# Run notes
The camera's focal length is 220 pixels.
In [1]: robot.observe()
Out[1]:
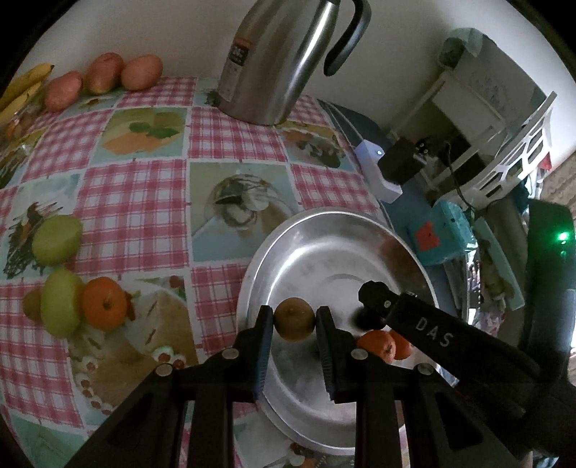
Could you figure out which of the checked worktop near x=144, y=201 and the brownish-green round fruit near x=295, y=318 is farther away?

checked worktop

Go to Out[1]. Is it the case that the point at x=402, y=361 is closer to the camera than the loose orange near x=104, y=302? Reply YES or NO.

NO

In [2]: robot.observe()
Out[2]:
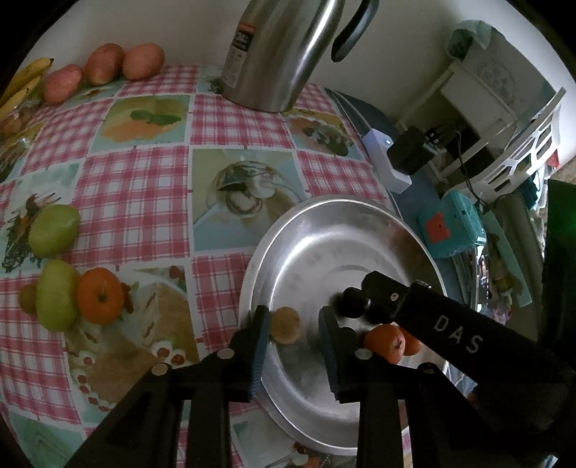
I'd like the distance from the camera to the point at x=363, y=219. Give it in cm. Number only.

22.0

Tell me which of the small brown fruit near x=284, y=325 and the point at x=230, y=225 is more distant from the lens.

point at x=230, y=225

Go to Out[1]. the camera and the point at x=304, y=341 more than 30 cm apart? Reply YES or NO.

NO

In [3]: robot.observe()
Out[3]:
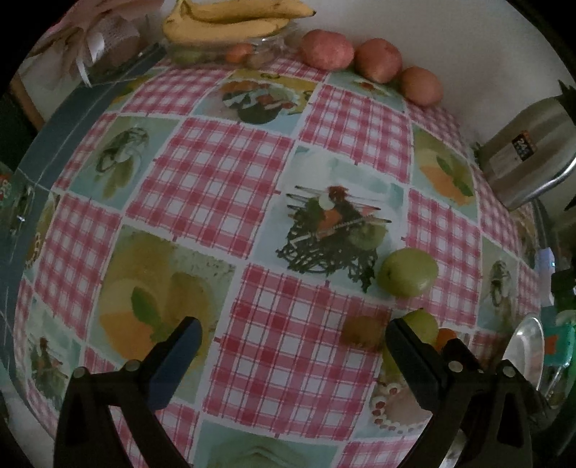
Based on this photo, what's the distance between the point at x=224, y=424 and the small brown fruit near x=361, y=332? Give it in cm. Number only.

12.8

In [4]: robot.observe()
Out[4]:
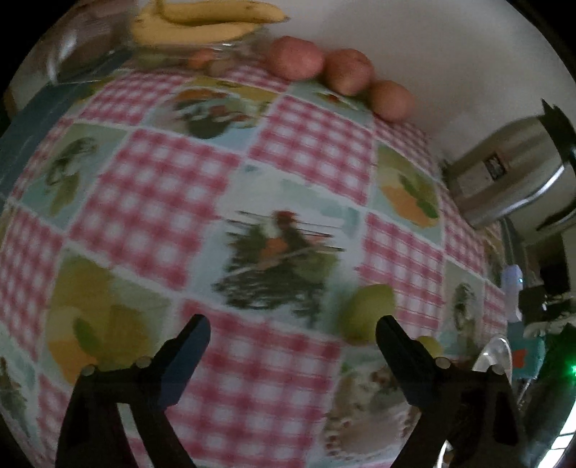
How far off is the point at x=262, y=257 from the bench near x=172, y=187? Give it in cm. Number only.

9.3

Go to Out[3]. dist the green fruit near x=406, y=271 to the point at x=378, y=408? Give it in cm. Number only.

12.0

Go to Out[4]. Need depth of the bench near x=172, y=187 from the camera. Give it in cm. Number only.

15.4

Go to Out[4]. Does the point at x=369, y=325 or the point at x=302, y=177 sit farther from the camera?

point at x=302, y=177

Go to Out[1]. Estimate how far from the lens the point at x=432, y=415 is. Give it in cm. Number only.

4.2

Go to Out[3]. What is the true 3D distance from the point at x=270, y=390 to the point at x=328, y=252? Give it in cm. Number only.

11.6

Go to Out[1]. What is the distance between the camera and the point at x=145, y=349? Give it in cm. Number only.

12.5

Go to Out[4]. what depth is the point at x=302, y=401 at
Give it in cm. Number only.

13.8

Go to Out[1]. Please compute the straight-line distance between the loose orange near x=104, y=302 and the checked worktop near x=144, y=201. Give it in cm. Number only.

10.4

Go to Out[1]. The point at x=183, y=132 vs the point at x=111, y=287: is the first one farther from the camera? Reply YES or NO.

YES

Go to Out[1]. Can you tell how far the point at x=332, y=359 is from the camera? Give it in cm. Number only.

7.8

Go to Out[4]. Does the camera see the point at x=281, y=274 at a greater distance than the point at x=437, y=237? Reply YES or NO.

NO

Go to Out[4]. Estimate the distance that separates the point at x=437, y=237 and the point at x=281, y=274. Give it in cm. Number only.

20.4

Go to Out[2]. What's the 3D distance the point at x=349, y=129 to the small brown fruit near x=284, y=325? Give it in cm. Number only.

33.7

